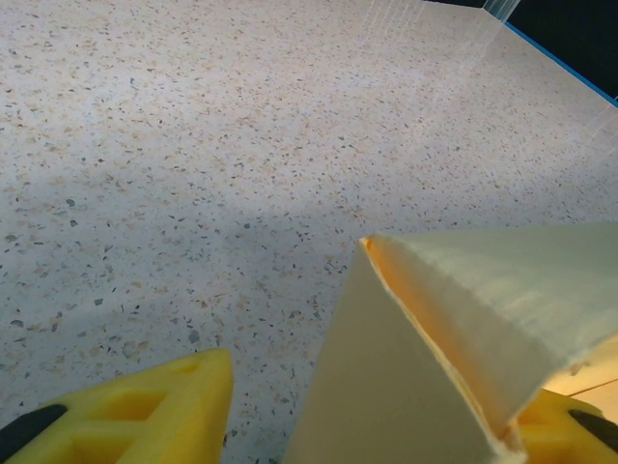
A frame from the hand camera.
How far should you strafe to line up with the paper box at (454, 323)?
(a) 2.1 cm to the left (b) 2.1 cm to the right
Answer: b
